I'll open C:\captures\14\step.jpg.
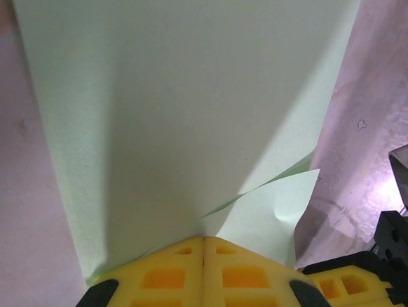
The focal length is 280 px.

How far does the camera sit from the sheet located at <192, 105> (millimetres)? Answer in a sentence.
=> The distance between the lens and the sheet located at <192, 105> is 70 millimetres.
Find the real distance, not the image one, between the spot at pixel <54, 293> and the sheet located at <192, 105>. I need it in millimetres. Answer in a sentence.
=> The Euclidean distance from the spot at pixel <54, 293> to the sheet located at <192, 105> measures 54 millimetres.
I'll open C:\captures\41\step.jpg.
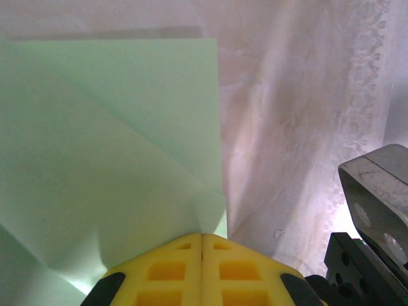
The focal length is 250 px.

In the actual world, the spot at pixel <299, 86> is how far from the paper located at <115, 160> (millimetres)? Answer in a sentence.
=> The estimated distance from the paper located at <115, 160> to the spot at pixel <299, 86> is 121 millimetres.
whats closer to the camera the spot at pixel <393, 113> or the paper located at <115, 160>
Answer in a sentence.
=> Between the spot at pixel <393, 113> and the paper located at <115, 160>, the one closer to the camera is the paper located at <115, 160>.
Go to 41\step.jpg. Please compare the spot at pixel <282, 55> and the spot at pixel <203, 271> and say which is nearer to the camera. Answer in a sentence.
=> Comparing the spot at pixel <282, 55> and the spot at pixel <203, 271>, the smaller distance from the camera belongs to the spot at pixel <203, 271>.
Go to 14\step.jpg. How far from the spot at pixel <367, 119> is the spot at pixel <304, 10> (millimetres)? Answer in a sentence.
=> The spot at pixel <367, 119> lies at a distance from the spot at pixel <304, 10> of about 112 millimetres.
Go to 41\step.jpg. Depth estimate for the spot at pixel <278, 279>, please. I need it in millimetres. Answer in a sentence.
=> The image puts the spot at pixel <278, 279> at a depth of 61 millimetres.
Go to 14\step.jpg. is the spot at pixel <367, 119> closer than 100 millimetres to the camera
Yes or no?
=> No
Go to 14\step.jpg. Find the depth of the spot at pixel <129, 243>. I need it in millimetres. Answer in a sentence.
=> Judging by eye, the spot at pixel <129, 243> is 72 millimetres from the camera.
